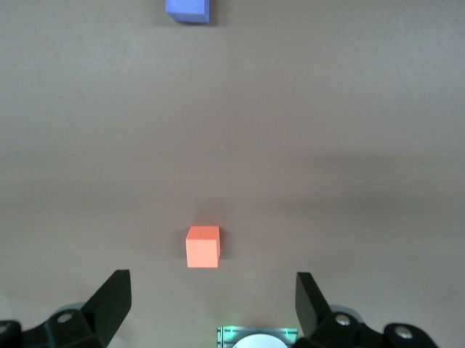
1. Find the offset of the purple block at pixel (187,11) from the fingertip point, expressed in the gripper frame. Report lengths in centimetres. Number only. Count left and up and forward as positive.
(5.7, 27.6, 29.2)
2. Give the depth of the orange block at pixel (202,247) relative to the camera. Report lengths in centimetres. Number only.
55.0
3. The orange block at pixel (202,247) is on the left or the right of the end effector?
left
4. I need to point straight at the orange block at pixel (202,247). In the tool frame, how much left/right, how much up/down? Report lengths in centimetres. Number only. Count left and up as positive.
(4.8, -12.7)
